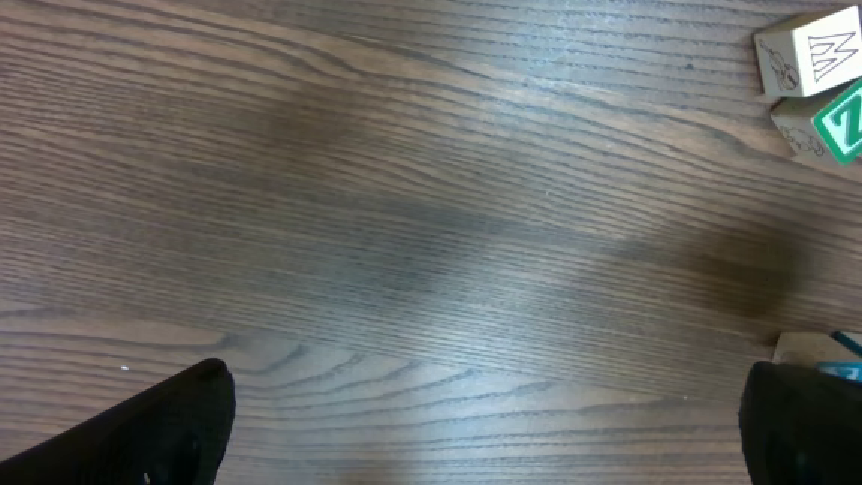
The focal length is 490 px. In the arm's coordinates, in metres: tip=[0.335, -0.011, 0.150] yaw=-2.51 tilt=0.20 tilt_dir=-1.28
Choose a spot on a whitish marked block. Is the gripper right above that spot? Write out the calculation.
Whitish marked block: pixel (810, 48)
Where the gripper would land: (457, 200)
Offset right in the picture ~ 0.150 m
Offset up in the picture ~ 0.073 m
Picture right, in the arm's axes = (cos(yaw), sin(yaw)) = (cos(-2.51), sin(-2.51)) = (-0.807, -0.590)
Picture up, in the arm's axes = (-sin(yaw), cos(yaw)) = (0.590, -0.807)
Move = offset right * picture right + offset up * picture up = 0.150 * (-0.807, -0.590) + 0.073 * (0.590, -0.807) = (-0.078, -0.147) m
New position = tip + move = (0.335, -0.011) + (-0.078, -0.147) = (0.257, -0.158) m
Length of the move = sqrt((-0.078)**2 + (-0.147)**2) = 0.166 m
Lined up (within 0.02 m)? 0.166 >= 0.02, so no
